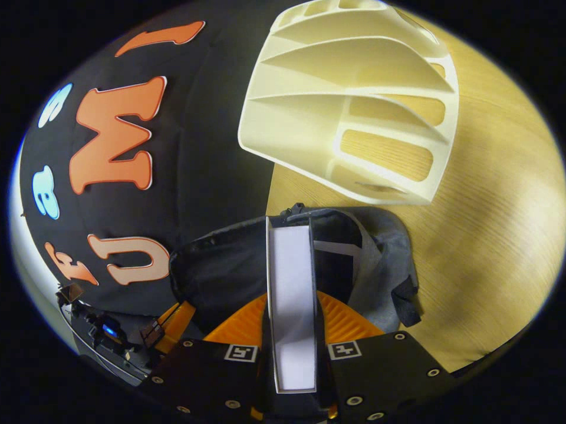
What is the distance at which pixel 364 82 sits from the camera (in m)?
0.24

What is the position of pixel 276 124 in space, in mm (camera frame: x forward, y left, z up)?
(272, 10, 158)

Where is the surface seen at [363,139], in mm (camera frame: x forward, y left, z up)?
(277, -135, 140)

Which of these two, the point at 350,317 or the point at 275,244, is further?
the point at 275,244

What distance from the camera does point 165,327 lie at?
0.18 m

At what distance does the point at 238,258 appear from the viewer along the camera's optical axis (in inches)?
10.20

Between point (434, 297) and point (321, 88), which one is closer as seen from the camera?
point (434, 297)

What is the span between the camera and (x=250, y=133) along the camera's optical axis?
26.3 centimetres

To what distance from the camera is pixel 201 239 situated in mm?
229

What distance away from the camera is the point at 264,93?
0.23 m

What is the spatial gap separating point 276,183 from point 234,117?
0.915 feet

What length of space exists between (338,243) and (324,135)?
0.22 meters

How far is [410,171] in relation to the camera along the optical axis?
21.0 centimetres

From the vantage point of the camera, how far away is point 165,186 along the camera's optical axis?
474 millimetres

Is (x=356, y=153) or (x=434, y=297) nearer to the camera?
(x=434, y=297)

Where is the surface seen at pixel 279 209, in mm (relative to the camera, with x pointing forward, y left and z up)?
(598, 10, 10)

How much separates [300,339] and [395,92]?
0.37 metres

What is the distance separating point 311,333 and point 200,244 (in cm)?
18.5

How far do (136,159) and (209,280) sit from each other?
0.43 m

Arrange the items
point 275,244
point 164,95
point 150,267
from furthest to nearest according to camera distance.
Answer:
point 150,267 → point 164,95 → point 275,244

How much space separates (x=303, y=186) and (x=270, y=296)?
0.38 meters

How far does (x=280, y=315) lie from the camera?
0.11 m

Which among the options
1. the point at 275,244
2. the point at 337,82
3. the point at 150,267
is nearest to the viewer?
the point at 275,244
